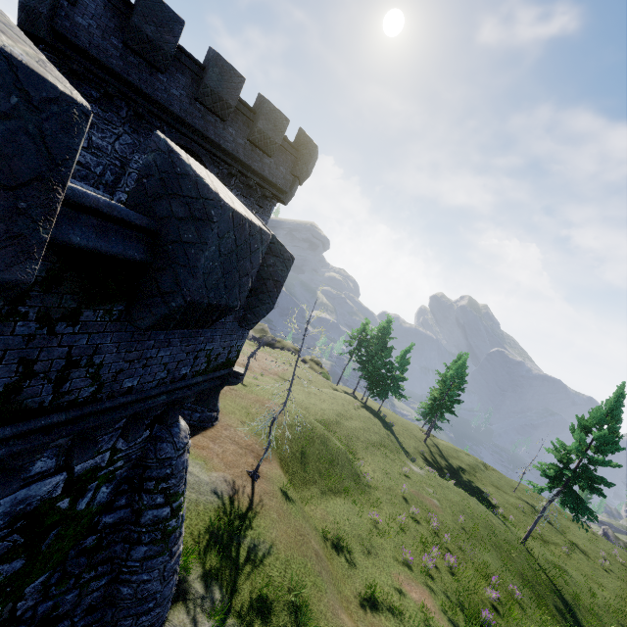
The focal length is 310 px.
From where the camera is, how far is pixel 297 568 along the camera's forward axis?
36.5 ft

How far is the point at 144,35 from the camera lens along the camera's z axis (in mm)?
10352

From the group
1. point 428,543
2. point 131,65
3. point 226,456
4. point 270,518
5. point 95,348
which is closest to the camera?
point 95,348

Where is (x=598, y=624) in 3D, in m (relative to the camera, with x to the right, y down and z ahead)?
(19.87, 21.72, 21.89)

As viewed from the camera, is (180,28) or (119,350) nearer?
(119,350)

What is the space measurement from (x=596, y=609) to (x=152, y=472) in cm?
3448

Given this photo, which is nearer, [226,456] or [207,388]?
[207,388]

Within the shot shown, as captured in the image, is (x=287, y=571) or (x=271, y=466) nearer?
(x=287, y=571)

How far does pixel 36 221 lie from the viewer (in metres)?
2.02

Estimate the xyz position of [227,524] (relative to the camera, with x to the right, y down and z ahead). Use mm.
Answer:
(-3053, 7518, 11164)

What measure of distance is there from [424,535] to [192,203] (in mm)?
23276

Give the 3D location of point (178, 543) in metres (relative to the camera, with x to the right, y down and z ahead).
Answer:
(-3.27, 5.57, 7.60)

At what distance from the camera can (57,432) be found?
391 centimetres

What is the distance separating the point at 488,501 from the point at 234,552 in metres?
34.9

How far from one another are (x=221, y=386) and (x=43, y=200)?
6024 mm

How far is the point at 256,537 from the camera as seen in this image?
37.1ft

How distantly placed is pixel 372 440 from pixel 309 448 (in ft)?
38.9

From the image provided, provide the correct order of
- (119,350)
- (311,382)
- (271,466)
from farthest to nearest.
1. (311,382)
2. (271,466)
3. (119,350)

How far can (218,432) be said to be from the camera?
643 inches

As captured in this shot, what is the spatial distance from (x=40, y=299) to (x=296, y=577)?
40.1ft

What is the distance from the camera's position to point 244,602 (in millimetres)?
9195

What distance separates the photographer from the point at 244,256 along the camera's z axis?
4.45 m

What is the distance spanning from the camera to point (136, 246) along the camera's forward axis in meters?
3.64
